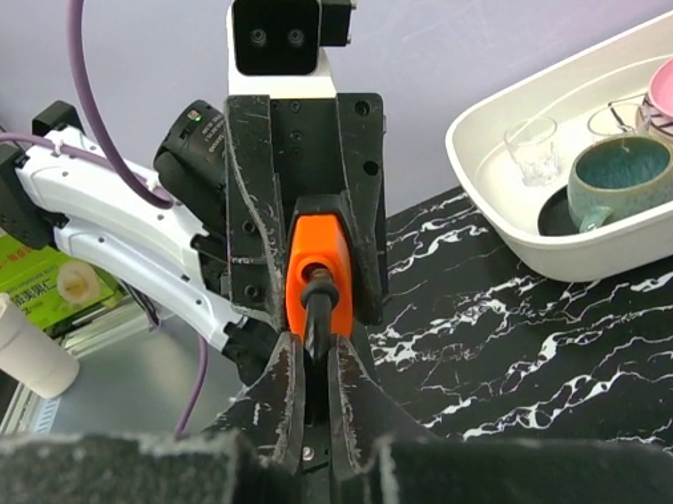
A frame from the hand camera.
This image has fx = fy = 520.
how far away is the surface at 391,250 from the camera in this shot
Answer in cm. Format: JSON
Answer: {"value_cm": 72.4}
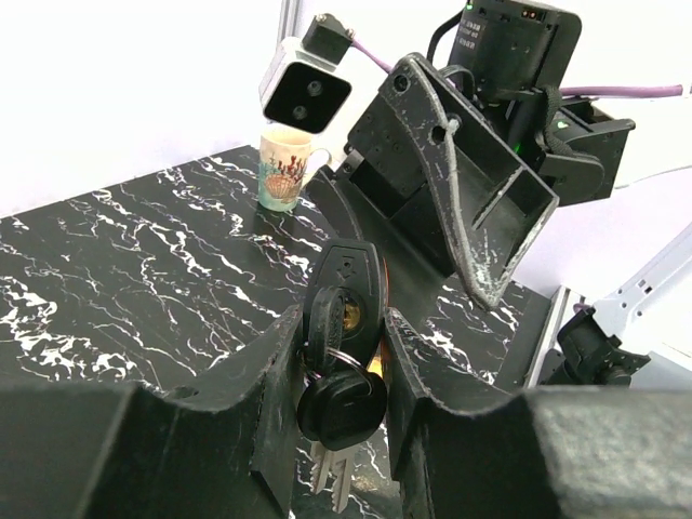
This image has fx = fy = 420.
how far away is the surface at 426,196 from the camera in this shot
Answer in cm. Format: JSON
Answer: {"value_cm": 23.4}
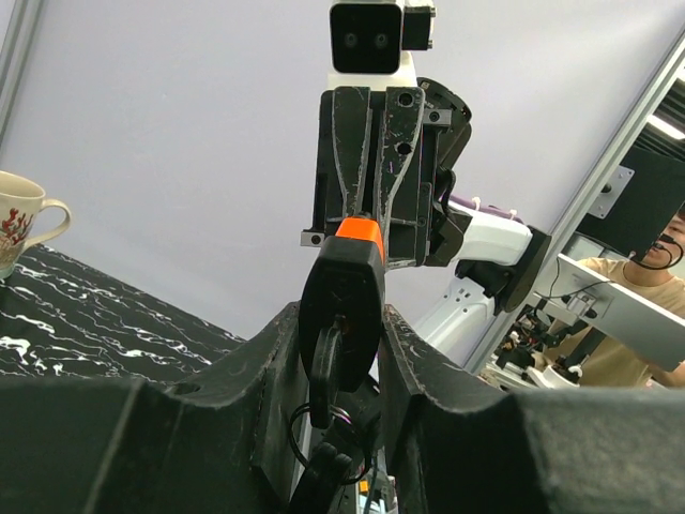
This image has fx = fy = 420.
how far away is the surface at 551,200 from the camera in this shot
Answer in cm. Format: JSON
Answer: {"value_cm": 79.6}
